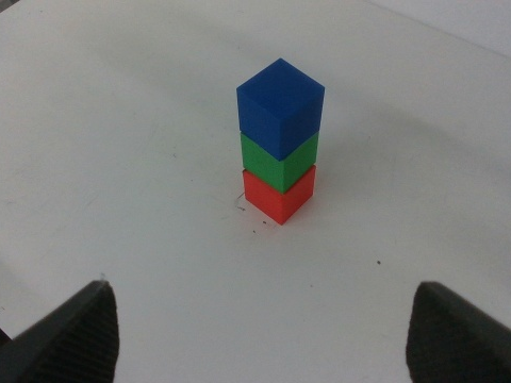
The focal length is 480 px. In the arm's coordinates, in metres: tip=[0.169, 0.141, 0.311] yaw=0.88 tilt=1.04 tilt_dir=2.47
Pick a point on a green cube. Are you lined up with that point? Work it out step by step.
Green cube: at (279, 173)
Going straight down, the gripper lands: below the image
Error right in the image ≈ 0.026 m
Error up in the image ≈ 0.228 m
Image right, in the arm's axes = (cos(yaw), sin(yaw)) = (cos(0.88), sin(0.88)) = (0.637, 0.771)
Image up, in the arm's axes = (-sin(yaw), cos(yaw)) = (-0.771, 0.637)
Move = error right * image right + error up * image up = 0.026 * (0.637, 0.771) + 0.228 * (-0.771, 0.637) = (-0.159, 0.165) m
Goal = tip + move = (0.169, 0.141) + (-0.159, 0.165) = (0.010, 0.306) m
Distance to move = sqrt((-0.159)^2 + 0.165^2) = 0.229 m
Lined up (within 0.02 m)? 0.229 >= 0.02, so no
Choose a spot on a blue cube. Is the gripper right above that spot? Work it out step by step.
Blue cube: at (281, 95)
Going straight down, the gripper lands: below the image
Error right in the image ≈ 0.025 m
Error up in the image ≈ 0.238 m
Image right, in the arm's axes = (cos(yaw), sin(yaw)) = (cos(0.88), sin(0.88)) = (0.637, 0.771)
Image up, in the arm's axes = (-sin(yaw), cos(yaw)) = (-0.771, 0.637)
Move = error right * image right + error up * image up = 0.025 * (0.637, 0.771) + 0.238 * (-0.771, 0.637) = (-0.168, 0.171) m
Goal = tip + move = (0.169, 0.141) + (-0.168, 0.171) = (0.001, 0.312) m
Distance to move = sqrt((-0.168)^2 + 0.171^2) = 0.240 m
Lined up (within 0.02 m)? 0.240 >= 0.02, so no
